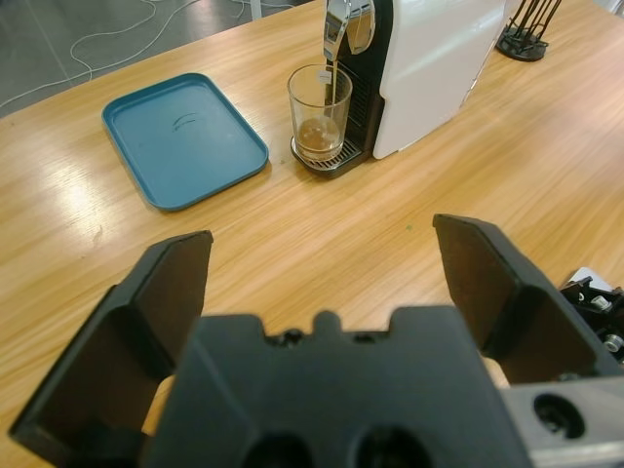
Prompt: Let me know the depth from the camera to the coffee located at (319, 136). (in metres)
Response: I'd estimate 0.35 m.

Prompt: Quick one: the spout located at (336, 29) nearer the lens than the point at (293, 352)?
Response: Nope

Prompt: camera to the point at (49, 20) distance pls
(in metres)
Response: 1.86 m or so.

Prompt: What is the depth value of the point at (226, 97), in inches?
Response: The point at (226, 97) sits about 17 in away.

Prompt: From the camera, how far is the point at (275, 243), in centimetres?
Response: It's roughly 35 cm from the lens.

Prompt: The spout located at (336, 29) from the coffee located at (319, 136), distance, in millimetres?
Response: Approximately 105 mm.

